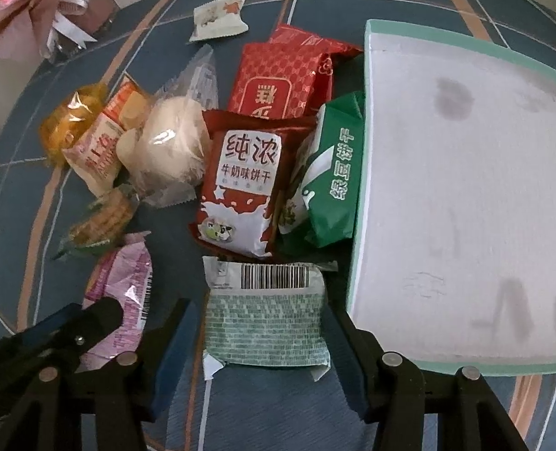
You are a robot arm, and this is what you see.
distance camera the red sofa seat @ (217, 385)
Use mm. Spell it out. Not in view.
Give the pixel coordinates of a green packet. (266, 311)
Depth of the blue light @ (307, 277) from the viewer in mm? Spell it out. Blue light not visible.
